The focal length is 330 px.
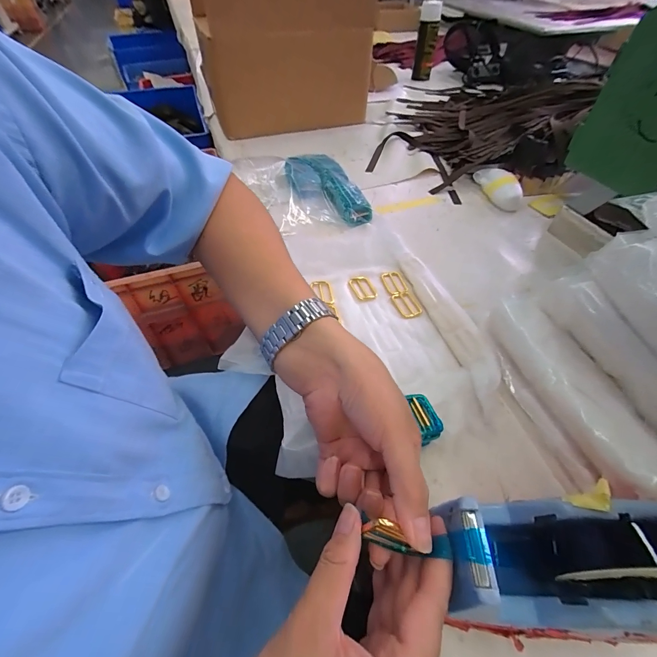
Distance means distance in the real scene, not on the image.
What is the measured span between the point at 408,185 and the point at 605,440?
56.6 centimetres

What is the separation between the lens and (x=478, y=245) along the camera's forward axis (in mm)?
561

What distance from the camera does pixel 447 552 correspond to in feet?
0.69

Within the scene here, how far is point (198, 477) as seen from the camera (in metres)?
0.27

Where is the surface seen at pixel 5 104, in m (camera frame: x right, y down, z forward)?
(-0.164, -0.114, 0.167)

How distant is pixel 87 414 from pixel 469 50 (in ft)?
5.93

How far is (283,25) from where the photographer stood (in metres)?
0.74

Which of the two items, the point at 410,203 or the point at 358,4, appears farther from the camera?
the point at 358,4

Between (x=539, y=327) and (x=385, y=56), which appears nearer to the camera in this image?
(x=539, y=327)

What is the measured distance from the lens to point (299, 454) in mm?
319

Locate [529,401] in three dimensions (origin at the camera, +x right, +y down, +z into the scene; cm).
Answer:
(20.8, 7.5, 34.1)

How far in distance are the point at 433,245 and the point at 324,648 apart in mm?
532

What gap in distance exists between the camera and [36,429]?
0.16m

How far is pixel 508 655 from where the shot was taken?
23.4 centimetres

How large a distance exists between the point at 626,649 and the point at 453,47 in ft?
5.97

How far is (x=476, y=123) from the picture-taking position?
84.9 centimetres

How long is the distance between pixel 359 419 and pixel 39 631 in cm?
18.7

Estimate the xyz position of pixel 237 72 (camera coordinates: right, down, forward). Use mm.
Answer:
(-237, -665, 853)

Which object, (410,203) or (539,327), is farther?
(410,203)

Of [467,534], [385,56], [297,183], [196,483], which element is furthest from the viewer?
[385,56]

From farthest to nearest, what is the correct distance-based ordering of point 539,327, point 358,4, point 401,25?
1. point 401,25
2. point 358,4
3. point 539,327

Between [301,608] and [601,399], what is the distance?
11.81 inches

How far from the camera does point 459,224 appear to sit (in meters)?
0.59
